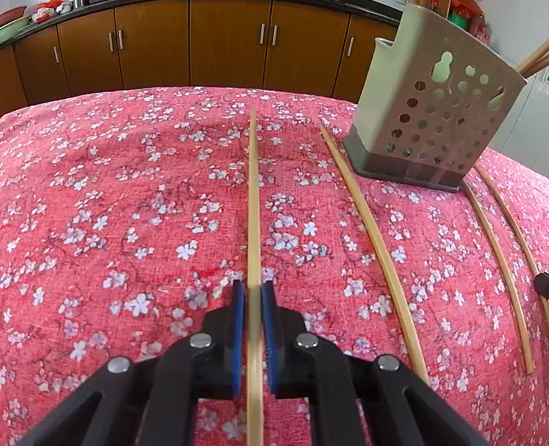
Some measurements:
Input: Tell me how far into the scene the point at (209,112) sits, measured from the camera. Use cm. Roughly is fine.
Output: 24 centimeters
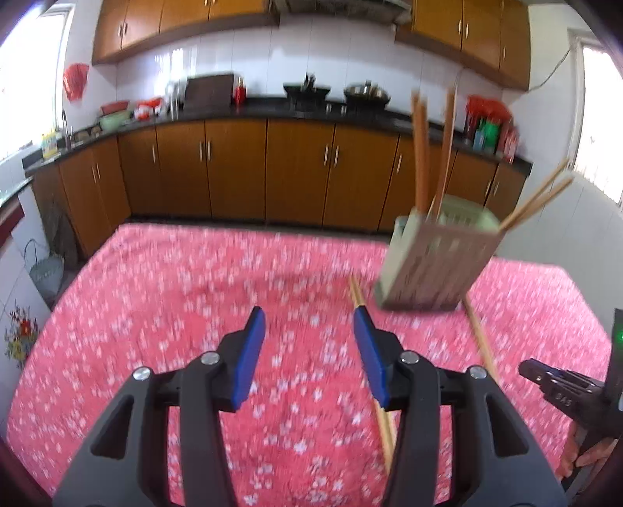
Input: Tell me how far into the scene the point at (134,218) sits, measured from the camera. Use cm. Roughly is fine.
Output: 154 centimeters
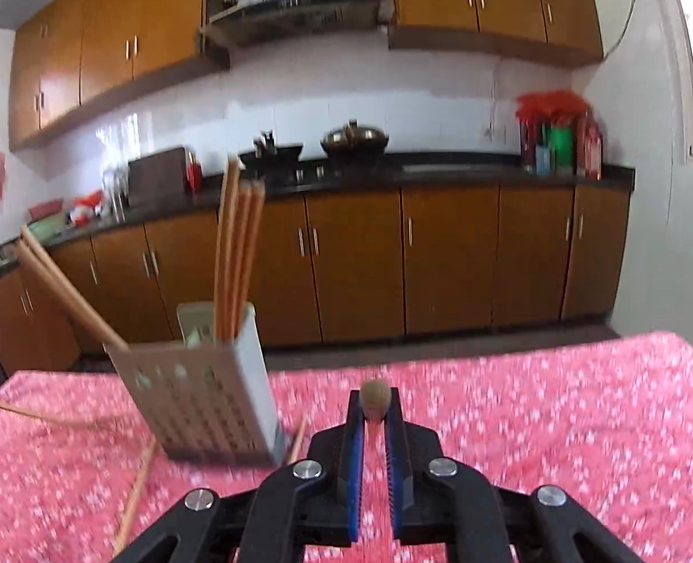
Input: Tell me how far into the scene the point at (587,436) sits, measured from the camera. Use cm. Roughly is fine.
Output: 27 centimeters
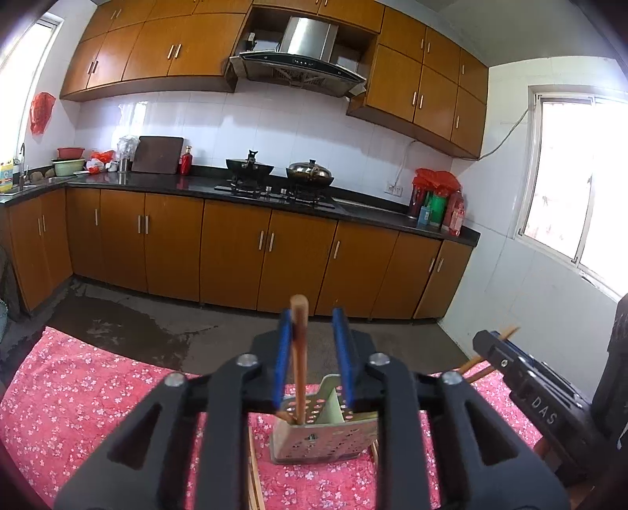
Input: Tell me how far into the scene the point at (475,107) sits, measured from the camera. Use cm. Roughly is fine.
Output: 139 centimeters
